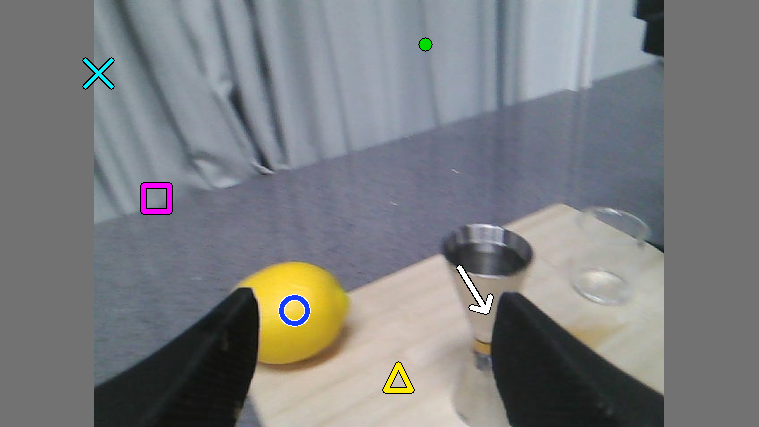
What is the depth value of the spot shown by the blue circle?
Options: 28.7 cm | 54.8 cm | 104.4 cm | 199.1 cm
28.7 cm

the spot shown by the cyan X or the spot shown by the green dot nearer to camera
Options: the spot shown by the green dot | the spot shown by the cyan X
the spot shown by the cyan X

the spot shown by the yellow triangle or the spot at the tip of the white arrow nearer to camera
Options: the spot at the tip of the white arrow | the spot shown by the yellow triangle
the spot at the tip of the white arrow

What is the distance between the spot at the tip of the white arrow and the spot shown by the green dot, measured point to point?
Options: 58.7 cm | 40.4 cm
58.7 cm

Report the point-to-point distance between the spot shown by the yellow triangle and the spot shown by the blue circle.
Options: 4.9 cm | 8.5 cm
8.5 cm

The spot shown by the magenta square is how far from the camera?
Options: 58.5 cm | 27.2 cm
58.5 cm

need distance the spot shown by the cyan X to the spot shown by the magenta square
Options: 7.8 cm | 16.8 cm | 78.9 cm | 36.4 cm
16.8 cm

